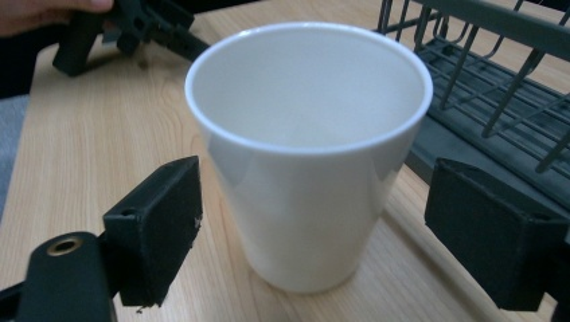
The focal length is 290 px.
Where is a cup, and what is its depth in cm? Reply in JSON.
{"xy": [309, 90], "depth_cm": 12.9}
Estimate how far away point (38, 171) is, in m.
0.209
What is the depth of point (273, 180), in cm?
7.7
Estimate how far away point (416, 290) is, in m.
0.140
